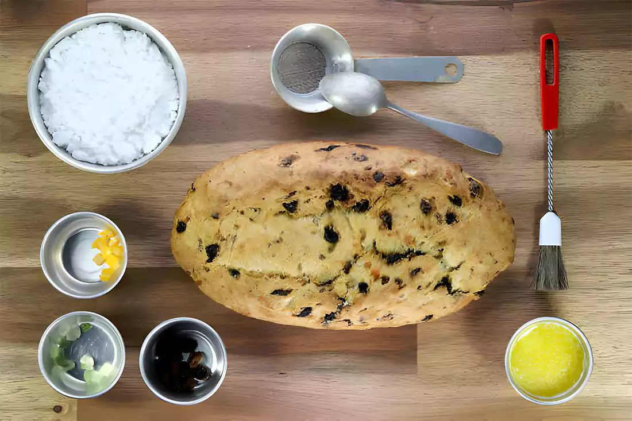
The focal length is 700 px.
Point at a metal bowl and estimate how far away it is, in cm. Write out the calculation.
Pixel: (70, 31)
Edge pixels: (39, 137), (166, 39)
Span in the image = √((166 − 39)² + (137 − 39)²) = 160 px
True span ≈ 11.5 cm
Distance = focal length × true span ÷ span in the image = 700 × 11.5 ÷ 160 = 50.3 cm
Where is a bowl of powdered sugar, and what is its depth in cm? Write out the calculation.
Pixel: (107, 93)
Edge pixels: (56, 155), (157, 31)
Span in the image = √((157 − 56)² + (155 − 31)²) = 160 px
True span ≈ 11.4 cm
Distance = focal length × true span ÷ span in the image = 700 × 11.4 ÷ 160 = 49.9 cm
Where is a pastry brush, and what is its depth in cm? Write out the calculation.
Pixel: (551, 219)
Edge pixels: (549, 33), (551, 289)
Span in the image = √((551 − 549)² + (289 − 33)²) = 256 px
True span ≈ 19.3 cm
Distance = focal length × true span ÷ span in the image = 700 × 19.3 ÷ 256 = 52.8 cm
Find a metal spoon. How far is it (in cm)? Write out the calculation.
Pixel: (374, 99)
Edge pixels: (320, 81), (501, 149)
Span in the image = √((501 − 320)² + (149 − 81)²) = 193 px
True span ≈ 14.3 cm
Distance = focal length × true span ÷ span in the image = 700 × 14.3 ÷ 193 = 51.9 cm
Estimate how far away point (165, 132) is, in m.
0.506
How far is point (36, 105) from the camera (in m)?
0.496
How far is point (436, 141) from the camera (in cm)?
54.1
